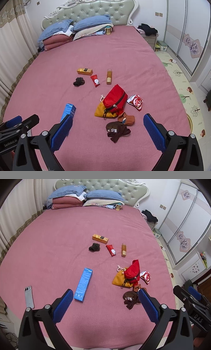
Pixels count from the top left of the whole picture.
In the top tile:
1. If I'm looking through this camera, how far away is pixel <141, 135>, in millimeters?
Its depth is about 343 millimeters.
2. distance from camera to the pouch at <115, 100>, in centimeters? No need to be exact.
Around 41 centimeters.
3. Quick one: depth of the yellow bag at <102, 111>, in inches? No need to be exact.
Maybe 17 inches.
